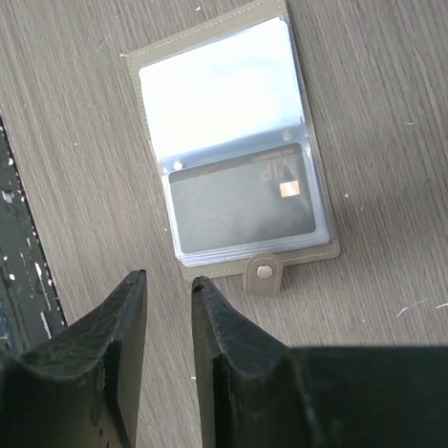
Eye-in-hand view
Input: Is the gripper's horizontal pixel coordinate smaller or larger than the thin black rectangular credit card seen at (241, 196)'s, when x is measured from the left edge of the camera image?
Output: smaller
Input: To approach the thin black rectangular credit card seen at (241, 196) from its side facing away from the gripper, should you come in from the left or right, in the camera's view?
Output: right
